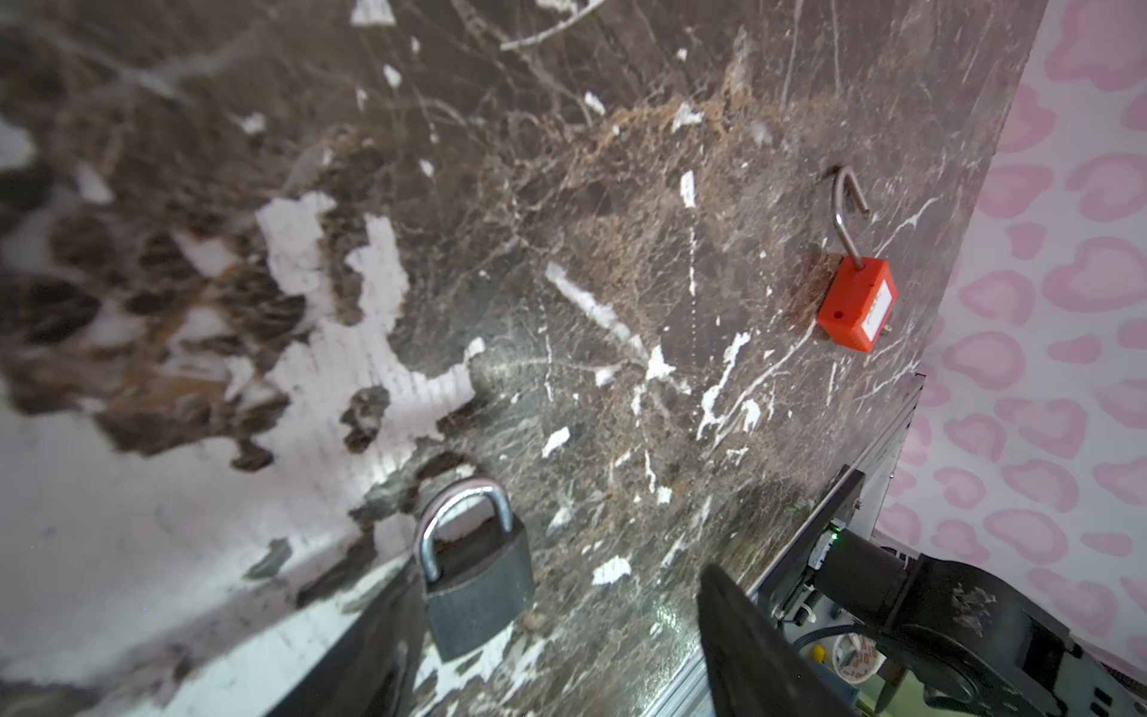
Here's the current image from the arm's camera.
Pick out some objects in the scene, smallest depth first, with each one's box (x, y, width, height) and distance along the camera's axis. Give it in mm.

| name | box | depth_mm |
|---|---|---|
| gray metal padlock | [415, 477, 120, 183] | 107 |
| red padlock | [817, 166, 81, 187] | 216 |

